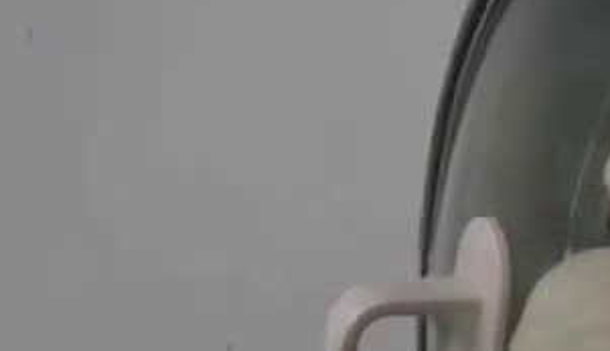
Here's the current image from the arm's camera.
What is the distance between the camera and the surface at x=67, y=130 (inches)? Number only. 18.5
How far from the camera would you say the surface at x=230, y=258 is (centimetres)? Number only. 47.7
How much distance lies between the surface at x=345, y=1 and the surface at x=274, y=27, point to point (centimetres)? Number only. 5.3
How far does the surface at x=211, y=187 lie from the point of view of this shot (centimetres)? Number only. 47.6
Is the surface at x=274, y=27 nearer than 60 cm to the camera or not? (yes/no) yes
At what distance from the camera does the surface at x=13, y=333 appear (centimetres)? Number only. 47.0
